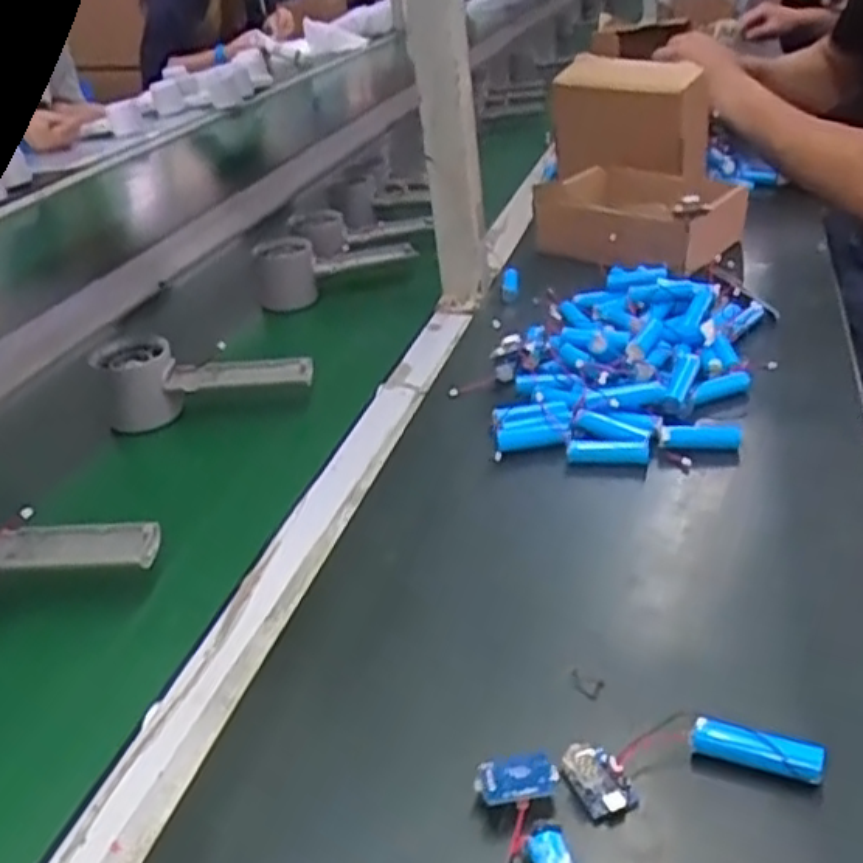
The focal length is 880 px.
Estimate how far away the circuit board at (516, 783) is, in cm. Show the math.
Edges: (474, 788), (559, 773)
Physical size ~ 3.5 cm
Size in pixels = sqrt((559 - 474)**2 + (788 - 773)**2) = 86 px
Distance = focal length * physical size / size in pixels = 880 * 3.5 / 86 = 35.8 cm
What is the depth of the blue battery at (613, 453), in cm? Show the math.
Edges: (565, 452), (650, 454)
Physical size ~ 5.4 cm
Size in pixels = sqrt((650 - 565)**2 + (454 - 452)**2) = 85 px
Distance = focal length * physical size / size in pixels = 880 * 5.4 / 85 = 55.9 cm
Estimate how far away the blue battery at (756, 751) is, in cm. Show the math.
Edges: (689, 733), (824, 767)
Physical size ~ 5.8 cm
Size in pixels = sqrt((824 - 689)**2 + (767 - 733)**2) = 139 px
Distance = focal length * physical size / size in pixels = 880 * 5.8 / 139 = 36.7 cm
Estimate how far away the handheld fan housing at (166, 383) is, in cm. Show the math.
Edges: (108, 415), (311, 359)
Physical size ~ 16.0 cm
Size in pixels = sqrt((311 - 108)**2 + (415 - 359)**2) = 211 px
Distance = focal length * physical size / size in pixels = 880 * 16.0 / 211 = 66.7 cm
